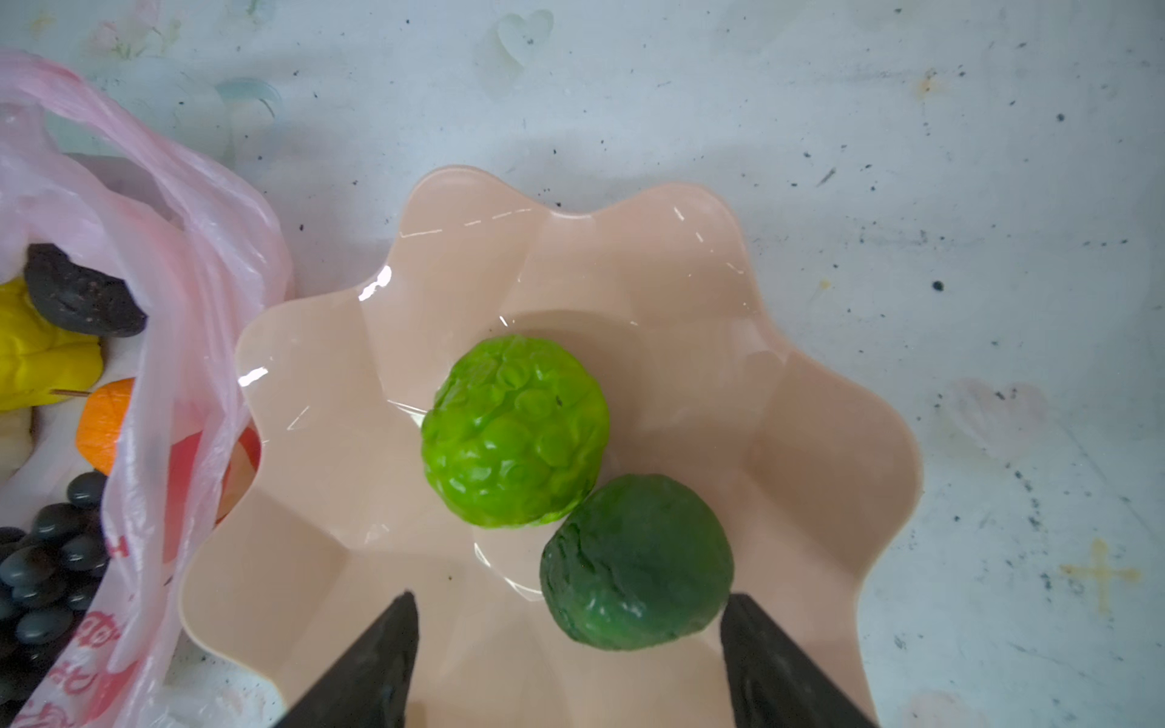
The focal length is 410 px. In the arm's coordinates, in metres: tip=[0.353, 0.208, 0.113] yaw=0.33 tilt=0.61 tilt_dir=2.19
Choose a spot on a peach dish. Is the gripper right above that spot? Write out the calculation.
Peach dish: at (352, 353)
Where the gripper would land: (591, 563)
Error right in the picture ≈ -0.109 m
Error up in the picture ≈ 0.073 m
Picture right, in the arm's axes = (cos(yaw), sin(yaw)) = (cos(0.33), sin(0.33)) = (0.946, 0.324)
Picture up, in the arm's axes = (-sin(yaw), cos(yaw)) = (-0.324, 0.946)
Move = error right × picture right + error up × picture up = -0.109 × (0.946, 0.324) + 0.073 × (-0.324, 0.946) = (-0.127, 0.034) m
Goal = tip + move = (0.353, 0.208) + (-0.127, 0.034) = (0.226, 0.242) m
Distance to move = √((-0.127)² + 0.034²) = 0.131 m
Lined up (within 0.02 m)? 0.131 ≥ 0.02, so no
